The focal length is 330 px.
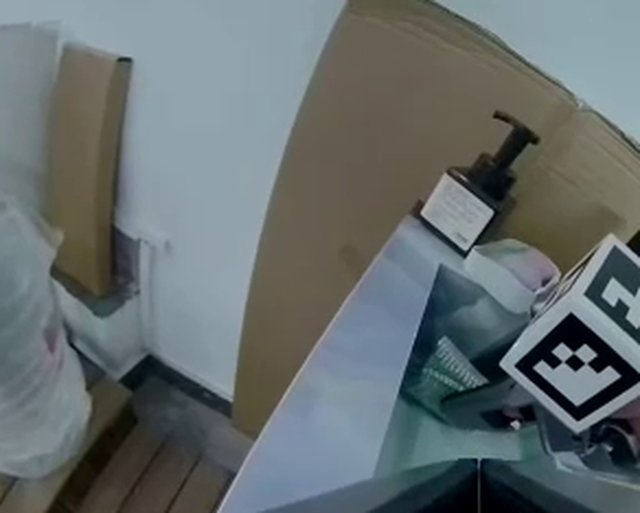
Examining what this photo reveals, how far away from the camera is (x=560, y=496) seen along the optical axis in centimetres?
5.3

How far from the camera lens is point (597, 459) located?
148mm

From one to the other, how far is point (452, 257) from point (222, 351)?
63.4cm

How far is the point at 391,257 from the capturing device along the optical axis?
26.9cm

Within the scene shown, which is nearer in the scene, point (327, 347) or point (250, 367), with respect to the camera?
point (327, 347)

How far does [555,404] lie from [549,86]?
351 mm

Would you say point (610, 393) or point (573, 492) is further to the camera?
point (610, 393)

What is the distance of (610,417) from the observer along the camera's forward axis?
0.139 m

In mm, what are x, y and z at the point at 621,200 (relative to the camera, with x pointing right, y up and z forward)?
(352, 84, 289)

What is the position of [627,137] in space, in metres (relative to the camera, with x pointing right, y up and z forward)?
(0.338, 0.161, 0.267)

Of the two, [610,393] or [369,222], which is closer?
[610,393]

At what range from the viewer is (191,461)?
2.648ft

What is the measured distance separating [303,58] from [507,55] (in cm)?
25.9

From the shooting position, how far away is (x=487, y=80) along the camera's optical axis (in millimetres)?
330

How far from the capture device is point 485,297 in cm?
28.3

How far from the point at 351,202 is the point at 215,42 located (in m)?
0.320

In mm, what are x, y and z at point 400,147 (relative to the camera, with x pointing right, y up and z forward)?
(93, 139, 410)

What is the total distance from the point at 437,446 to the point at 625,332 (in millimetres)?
226

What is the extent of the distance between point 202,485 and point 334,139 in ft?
2.738

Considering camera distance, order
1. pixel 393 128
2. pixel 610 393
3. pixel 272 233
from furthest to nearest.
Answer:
1. pixel 272 233
2. pixel 393 128
3. pixel 610 393

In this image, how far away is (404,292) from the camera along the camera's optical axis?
23.7cm

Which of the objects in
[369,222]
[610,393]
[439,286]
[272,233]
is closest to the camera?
[610,393]

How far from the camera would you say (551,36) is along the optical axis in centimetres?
28.6
